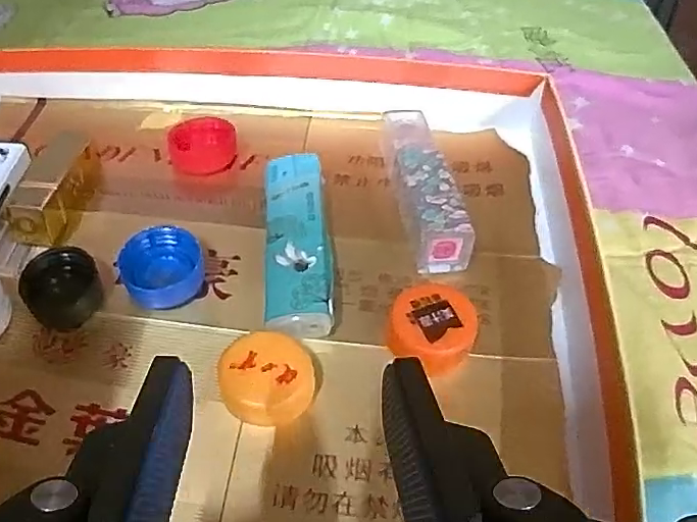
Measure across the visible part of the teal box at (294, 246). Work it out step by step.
True size: about 2.4 cm
Edge pixels: (264, 246), (332, 246)
Size in the image = 332 - 264 = 68 px
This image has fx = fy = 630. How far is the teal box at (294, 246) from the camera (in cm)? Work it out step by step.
Depth = focal length * true size / size in the image = 630 * 2.4 / 68 = 22.2 cm
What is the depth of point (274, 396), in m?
0.181
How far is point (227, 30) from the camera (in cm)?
37.9
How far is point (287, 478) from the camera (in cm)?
17.4
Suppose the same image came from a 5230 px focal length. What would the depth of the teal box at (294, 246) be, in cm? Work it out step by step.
Depth = focal length * true size / size in the image = 5230 * 2.4 / 68 = 184.6 cm
